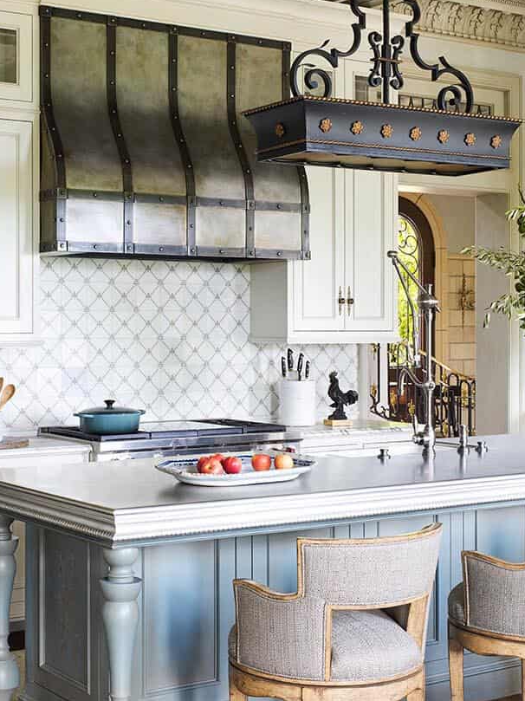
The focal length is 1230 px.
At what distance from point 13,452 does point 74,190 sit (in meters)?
1.28

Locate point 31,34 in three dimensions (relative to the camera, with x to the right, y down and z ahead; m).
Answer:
(-1.13, -1.54, 5.90)

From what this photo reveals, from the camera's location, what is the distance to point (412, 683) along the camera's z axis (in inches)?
137

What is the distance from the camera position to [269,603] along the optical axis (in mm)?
3349

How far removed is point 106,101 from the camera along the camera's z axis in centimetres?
610

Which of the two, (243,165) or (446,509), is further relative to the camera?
(243,165)

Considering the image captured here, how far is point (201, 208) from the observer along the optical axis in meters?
6.22

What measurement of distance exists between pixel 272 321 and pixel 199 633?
3004 mm

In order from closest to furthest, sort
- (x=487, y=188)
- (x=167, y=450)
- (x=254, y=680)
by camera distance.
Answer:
(x=254, y=680) → (x=167, y=450) → (x=487, y=188)

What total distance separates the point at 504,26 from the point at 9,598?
5.22 metres

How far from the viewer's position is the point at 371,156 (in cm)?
439

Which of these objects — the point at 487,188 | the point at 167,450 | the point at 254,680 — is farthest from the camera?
the point at 487,188

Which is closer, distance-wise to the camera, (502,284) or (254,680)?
(254,680)

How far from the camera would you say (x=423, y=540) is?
348 centimetres

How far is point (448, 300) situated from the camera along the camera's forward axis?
1326 cm

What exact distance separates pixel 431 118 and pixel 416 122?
7 cm

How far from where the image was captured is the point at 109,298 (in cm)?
652

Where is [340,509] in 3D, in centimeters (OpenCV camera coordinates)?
(24, 48, 374)

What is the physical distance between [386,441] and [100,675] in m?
3.20

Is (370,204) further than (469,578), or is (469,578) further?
(370,204)

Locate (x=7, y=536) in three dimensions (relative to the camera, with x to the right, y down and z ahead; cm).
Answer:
(-86, 63, 414)

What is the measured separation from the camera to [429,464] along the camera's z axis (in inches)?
174
